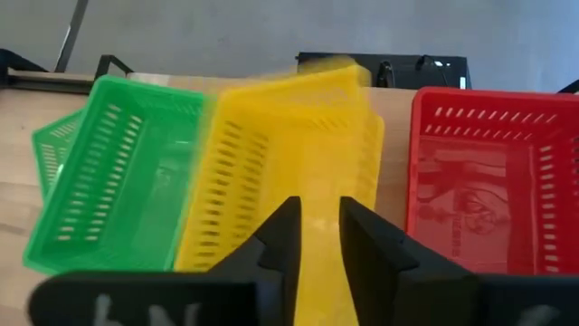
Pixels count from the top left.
(1) right of the claw: the red basket at <493, 171>?
Solution: yes
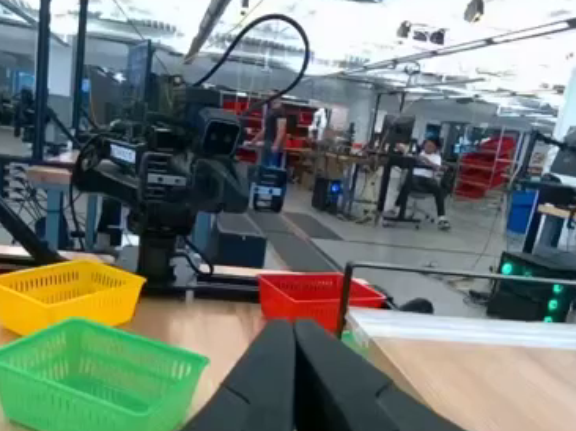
(2) right of the claw: the green basket at <62, 364>?
Solution: no
